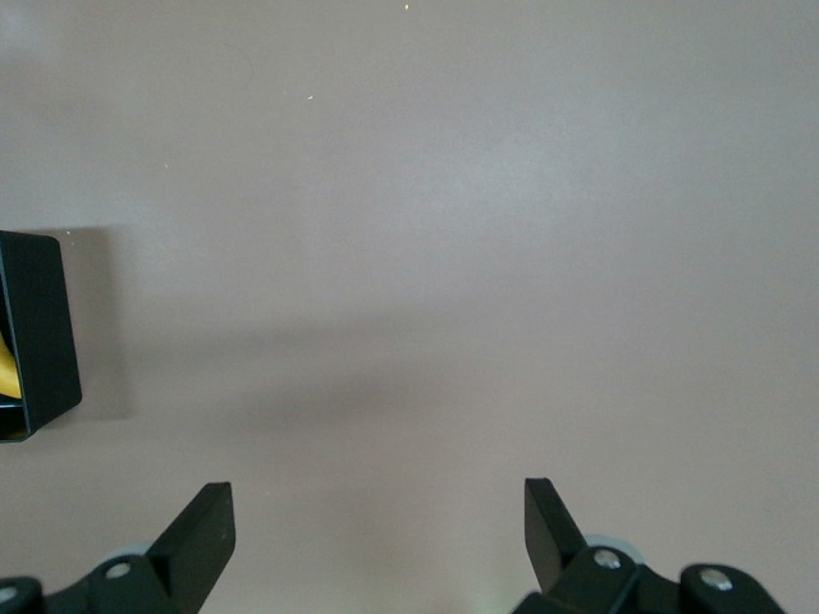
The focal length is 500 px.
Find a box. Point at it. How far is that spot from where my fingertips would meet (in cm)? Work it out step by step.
Where the fingertips would meet: at (380, 489), depth ~ 16.4 cm
Box: at (39, 333), depth ~ 55.7 cm
Forward = object depth - fingertip depth = 55.7 - 16.4 = 39.3 cm
Right of the fingertips ~ -41.4 cm
Down from the fingertips ~ -3.2 cm
Distance = sqrt(forward**2 + right**2 + down**2) = sqrt(39.3**2 + (-41.4)**2 + (-3.2)**2) = 57.2 cm
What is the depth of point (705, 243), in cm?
60.2
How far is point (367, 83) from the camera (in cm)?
58.7
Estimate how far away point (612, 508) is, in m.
0.66
